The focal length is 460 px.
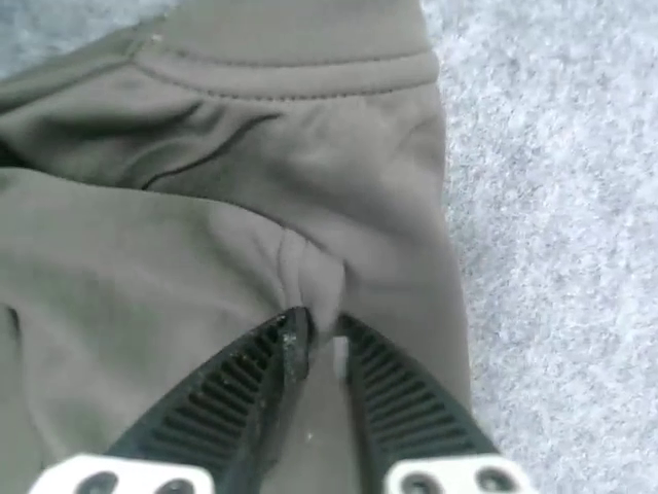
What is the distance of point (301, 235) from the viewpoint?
0.134 m

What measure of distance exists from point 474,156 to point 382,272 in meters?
0.050

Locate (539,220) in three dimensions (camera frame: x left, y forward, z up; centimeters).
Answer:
(-7.1, 16.5, 0.9)

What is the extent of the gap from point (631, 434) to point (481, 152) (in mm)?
153

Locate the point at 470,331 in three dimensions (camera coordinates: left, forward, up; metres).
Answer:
(-0.049, 0.172, -0.031)

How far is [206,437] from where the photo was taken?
84 mm

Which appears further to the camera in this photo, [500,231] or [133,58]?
[500,231]

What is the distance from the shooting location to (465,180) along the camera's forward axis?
153 millimetres

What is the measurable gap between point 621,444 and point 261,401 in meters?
0.189

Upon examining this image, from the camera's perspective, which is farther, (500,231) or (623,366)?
(623,366)

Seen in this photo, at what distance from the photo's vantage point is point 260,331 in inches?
4.70

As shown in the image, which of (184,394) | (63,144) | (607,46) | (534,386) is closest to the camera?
(184,394)

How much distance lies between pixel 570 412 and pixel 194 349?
6.13 inches

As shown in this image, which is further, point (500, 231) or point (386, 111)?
point (500, 231)

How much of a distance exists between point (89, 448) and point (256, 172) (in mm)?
96

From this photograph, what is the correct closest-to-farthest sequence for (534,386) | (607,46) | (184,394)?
1. (184,394)
2. (607,46)
3. (534,386)

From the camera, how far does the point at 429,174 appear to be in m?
0.135

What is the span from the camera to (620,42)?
15.3 centimetres

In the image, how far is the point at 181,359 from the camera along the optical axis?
5.38 inches

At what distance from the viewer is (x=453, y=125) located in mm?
147

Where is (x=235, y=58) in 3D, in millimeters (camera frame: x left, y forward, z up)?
(26, 117, 48)

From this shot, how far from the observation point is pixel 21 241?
118 mm

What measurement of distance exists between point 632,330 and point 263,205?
6.33 inches
